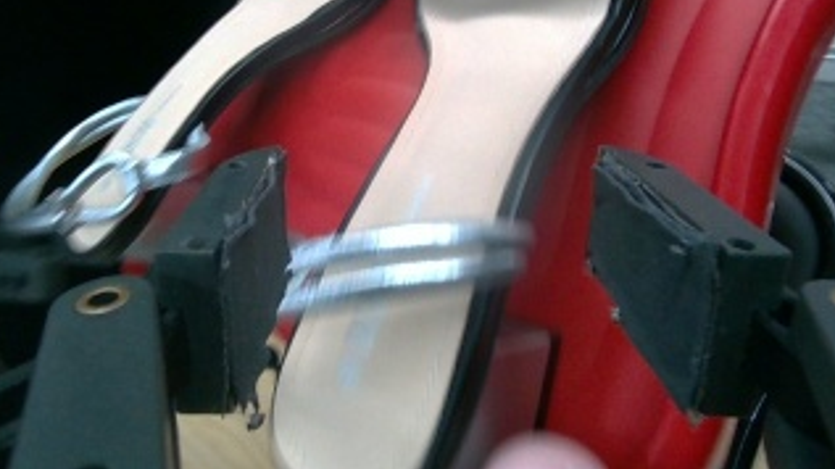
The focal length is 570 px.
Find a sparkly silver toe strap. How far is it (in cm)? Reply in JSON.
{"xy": [441, 254], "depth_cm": 17.2}
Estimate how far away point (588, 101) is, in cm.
18.5
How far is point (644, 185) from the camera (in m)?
0.092
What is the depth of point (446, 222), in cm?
18.1
